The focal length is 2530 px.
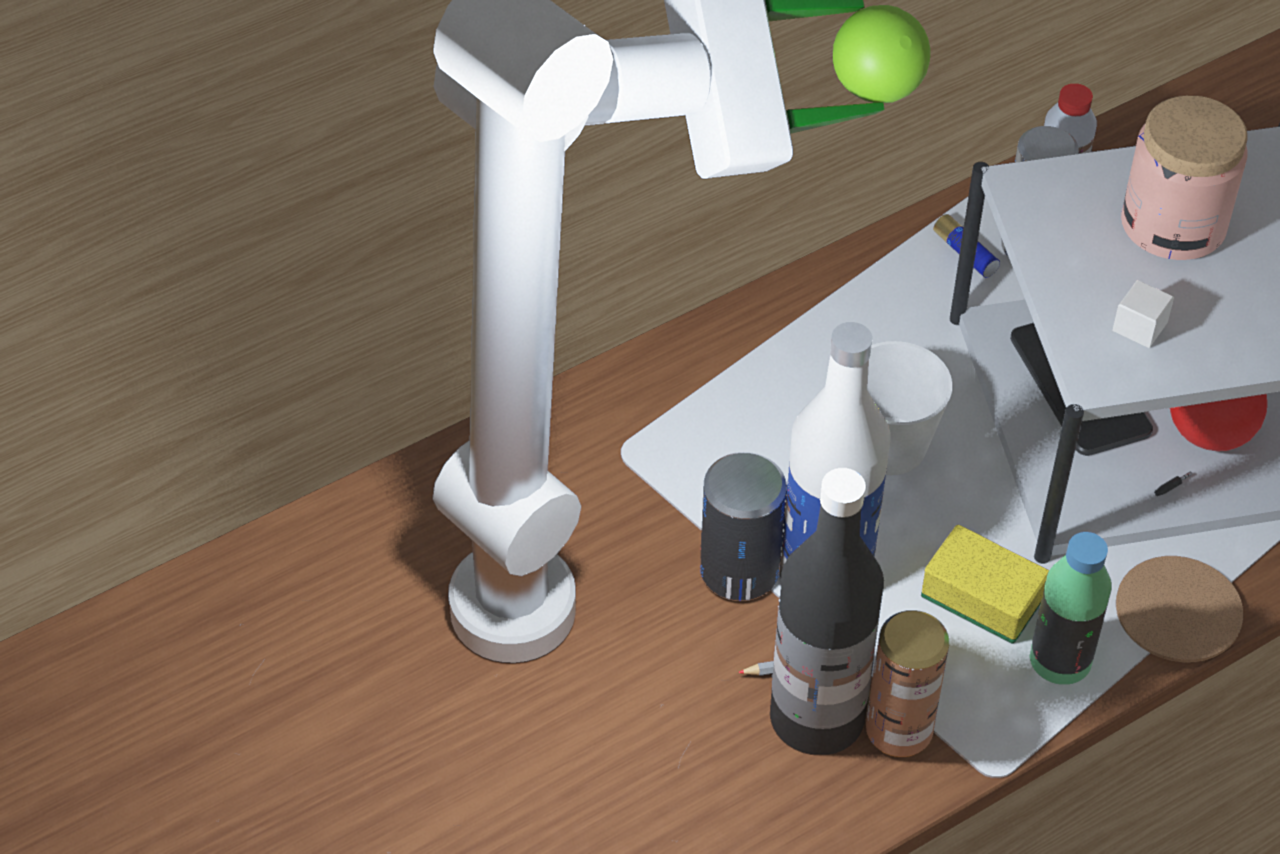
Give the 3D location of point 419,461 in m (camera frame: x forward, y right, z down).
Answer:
(2.169, -0.189, 0.030)

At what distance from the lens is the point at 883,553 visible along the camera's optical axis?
2108mm

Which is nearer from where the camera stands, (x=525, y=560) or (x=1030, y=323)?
(x=525, y=560)

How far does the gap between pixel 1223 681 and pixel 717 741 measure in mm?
1117

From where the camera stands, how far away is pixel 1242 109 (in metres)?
2.44

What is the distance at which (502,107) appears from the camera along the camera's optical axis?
1598 millimetres

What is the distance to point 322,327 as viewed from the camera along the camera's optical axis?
3257 mm

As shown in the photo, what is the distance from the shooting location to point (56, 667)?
6.679ft

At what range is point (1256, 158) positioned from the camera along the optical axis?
2.13 meters

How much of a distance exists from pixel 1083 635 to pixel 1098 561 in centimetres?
8.3

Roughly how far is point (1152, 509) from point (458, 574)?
582mm

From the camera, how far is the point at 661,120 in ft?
11.47

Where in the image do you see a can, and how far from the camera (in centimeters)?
(742, 525), 199.0 centimeters

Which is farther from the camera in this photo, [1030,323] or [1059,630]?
[1030,323]

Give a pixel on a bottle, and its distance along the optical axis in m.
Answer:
(827, 627), 1.850 m

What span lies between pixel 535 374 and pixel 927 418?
41.9 cm

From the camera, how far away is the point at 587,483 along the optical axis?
215.5 cm

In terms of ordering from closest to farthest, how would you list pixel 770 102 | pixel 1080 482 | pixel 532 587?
pixel 770 102, pixel 532 587, pixel 1080 482

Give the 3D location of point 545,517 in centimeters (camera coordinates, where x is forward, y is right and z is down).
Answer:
(192.1, -7.2, 6.9)
